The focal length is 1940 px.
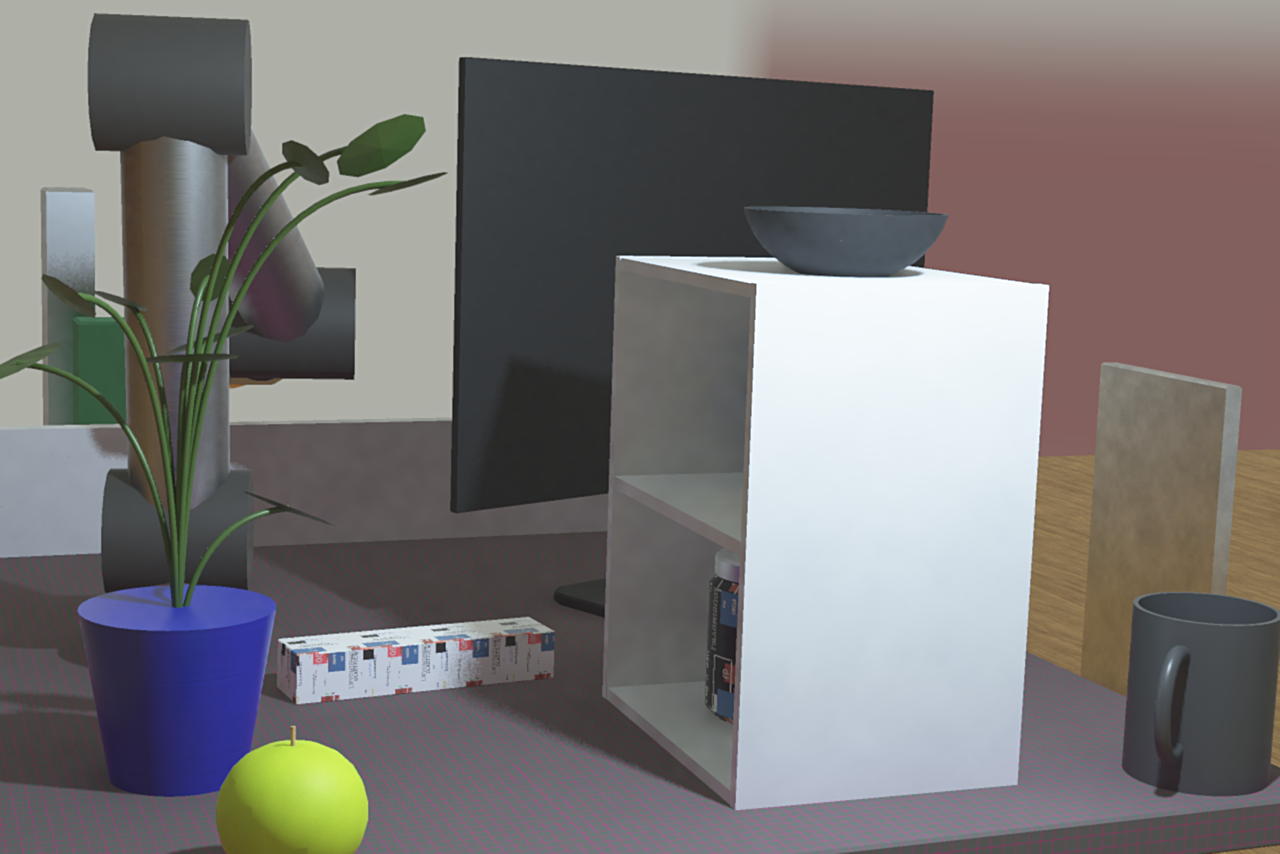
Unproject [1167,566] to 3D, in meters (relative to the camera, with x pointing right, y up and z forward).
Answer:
(0.970, -0.257, 3.573)

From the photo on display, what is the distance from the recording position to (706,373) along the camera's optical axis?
4.428 feet

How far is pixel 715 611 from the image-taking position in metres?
1.280

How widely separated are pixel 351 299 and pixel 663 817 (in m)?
0.604

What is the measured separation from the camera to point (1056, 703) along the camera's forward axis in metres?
1.387

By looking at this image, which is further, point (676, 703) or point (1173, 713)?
point (676, 703)

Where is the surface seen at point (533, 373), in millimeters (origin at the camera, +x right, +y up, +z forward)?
(-82, 41, 1495)

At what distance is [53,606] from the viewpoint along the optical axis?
157.2 cm

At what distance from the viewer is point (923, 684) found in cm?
117.0

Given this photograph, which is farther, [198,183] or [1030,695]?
[1030,695]

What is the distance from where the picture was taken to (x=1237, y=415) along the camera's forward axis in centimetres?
342.3

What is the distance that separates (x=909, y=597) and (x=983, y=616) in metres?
0.053

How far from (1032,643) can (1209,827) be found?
2.984 meters

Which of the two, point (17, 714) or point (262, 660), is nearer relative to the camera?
point (262, 660)

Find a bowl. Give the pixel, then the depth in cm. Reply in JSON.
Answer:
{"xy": [845, 238], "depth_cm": 115.0}

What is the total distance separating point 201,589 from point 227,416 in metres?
0.218

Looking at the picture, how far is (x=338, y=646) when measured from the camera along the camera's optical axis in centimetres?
134.0

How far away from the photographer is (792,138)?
5.454ft
